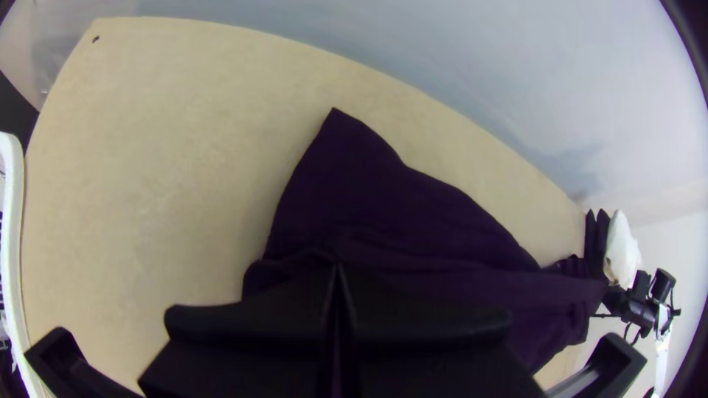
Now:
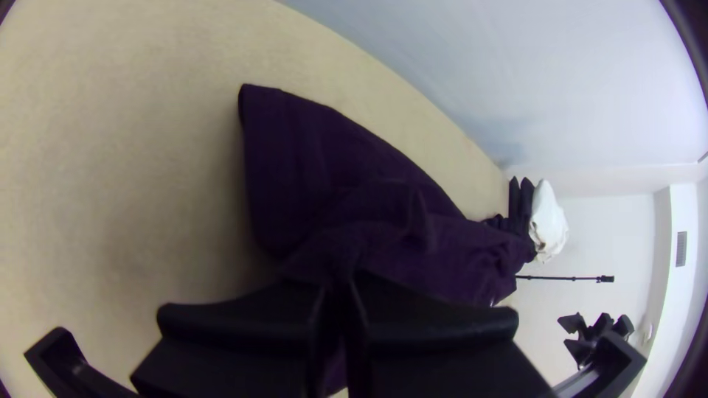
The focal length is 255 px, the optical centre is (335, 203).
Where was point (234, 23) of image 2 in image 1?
[304, 82]
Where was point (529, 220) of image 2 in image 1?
[604, 256]
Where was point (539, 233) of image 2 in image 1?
[613, 270]
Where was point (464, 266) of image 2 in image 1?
[531, 310]
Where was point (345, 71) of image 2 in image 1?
[414, 122]
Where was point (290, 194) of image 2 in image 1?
[361, 244]
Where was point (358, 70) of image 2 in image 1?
[427, 118]
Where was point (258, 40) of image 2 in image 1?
[328, 98]
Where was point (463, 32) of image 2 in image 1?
[525, 63]
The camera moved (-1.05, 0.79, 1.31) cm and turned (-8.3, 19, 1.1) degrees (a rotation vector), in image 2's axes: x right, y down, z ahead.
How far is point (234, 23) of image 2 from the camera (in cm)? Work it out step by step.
Match in image 1: (304, 82)
Lens distortion: too large to triangulate
Depth by eye ~ 12.8 cm
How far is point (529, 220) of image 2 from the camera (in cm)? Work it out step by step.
Match in image 1: (604, 256)
Lens distortion: too large to triangulate
Depth by eye ~ 56.1 cm
